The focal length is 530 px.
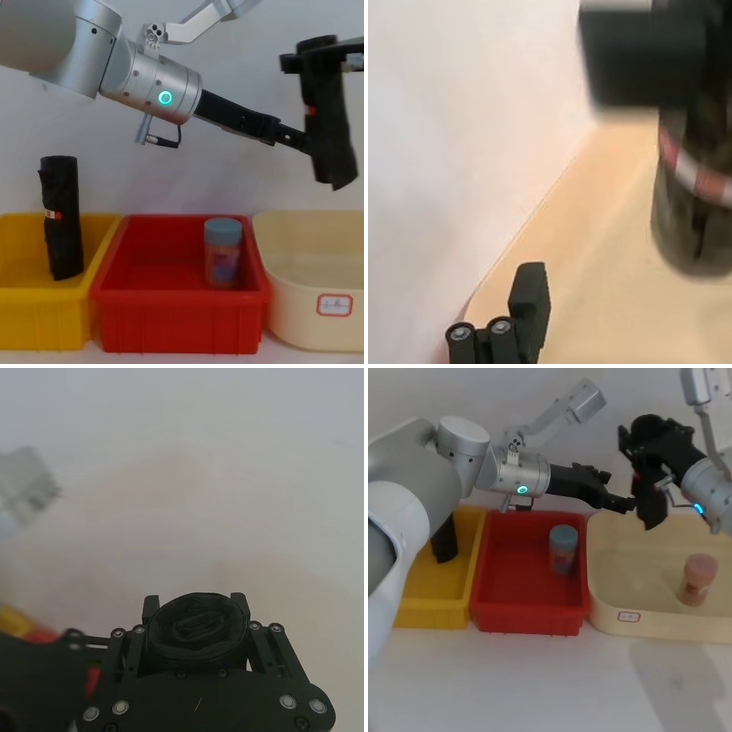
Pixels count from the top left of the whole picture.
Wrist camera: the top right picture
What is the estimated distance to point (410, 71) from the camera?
0.224 m

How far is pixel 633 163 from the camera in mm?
478

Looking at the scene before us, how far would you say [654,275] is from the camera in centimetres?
40.0

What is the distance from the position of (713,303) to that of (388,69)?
27.8 centimetres

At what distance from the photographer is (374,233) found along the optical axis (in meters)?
0.231

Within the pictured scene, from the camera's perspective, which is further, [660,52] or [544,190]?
[544,190]

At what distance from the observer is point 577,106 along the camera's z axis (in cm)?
38.5

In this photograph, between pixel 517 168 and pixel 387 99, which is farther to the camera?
pixel 517 168

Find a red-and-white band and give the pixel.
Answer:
(704,176)

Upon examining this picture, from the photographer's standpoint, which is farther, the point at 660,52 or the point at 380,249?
the point at 380,249

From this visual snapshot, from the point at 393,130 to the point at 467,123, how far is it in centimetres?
5.1

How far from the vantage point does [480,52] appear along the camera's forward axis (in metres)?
0.262

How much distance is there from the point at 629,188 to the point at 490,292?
0.182m

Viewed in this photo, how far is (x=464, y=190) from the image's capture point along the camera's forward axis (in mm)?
284

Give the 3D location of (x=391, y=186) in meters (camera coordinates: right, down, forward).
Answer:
(-0.064, 0.002, 0.233)

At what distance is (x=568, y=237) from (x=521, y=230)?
0.061m

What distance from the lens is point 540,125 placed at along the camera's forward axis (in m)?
0.340

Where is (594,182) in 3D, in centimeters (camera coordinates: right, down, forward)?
(3.6, 0.0, 42.6)
